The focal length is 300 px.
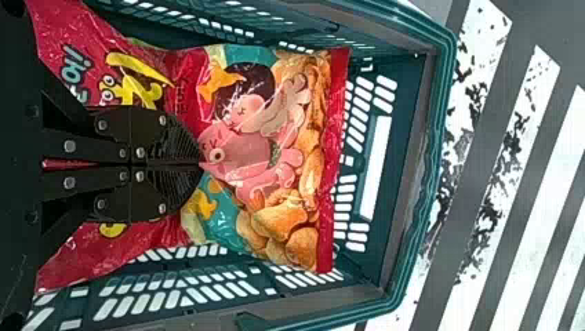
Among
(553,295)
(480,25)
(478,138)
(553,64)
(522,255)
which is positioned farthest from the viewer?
(553,295)

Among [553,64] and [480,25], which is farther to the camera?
[553,64]

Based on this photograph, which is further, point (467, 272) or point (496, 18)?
point (467, 272)

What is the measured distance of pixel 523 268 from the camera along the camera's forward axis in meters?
2.479

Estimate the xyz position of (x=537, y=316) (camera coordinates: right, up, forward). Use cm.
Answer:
(233.3, -145.7, 283.1)

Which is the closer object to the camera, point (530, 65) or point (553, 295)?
point (530, 65)

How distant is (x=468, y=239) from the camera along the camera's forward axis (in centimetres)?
197.2

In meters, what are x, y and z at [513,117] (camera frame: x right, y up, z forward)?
(1.441, 0.301, 1.931)

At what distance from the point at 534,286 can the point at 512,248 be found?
724 millimetres

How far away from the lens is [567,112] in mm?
2274

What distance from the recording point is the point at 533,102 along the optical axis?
2.007 metres

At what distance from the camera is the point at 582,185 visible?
2.701 meters

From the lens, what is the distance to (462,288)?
6.801 feet

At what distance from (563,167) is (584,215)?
862mm

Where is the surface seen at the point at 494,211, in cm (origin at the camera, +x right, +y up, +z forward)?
(139.9, -33.1, 205.6)

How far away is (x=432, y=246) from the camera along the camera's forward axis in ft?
5.873

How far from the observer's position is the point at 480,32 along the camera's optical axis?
1.605 metres

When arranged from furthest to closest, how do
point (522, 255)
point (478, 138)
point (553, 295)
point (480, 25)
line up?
point (553, 295)
point (522, 255)
point (478, 138)
point (480, 25)

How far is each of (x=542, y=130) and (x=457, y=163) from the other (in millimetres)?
971

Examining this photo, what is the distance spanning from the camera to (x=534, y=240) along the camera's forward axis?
2462 mm

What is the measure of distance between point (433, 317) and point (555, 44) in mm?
2002

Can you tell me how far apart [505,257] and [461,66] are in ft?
5.241

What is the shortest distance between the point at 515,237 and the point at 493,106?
3.819ft
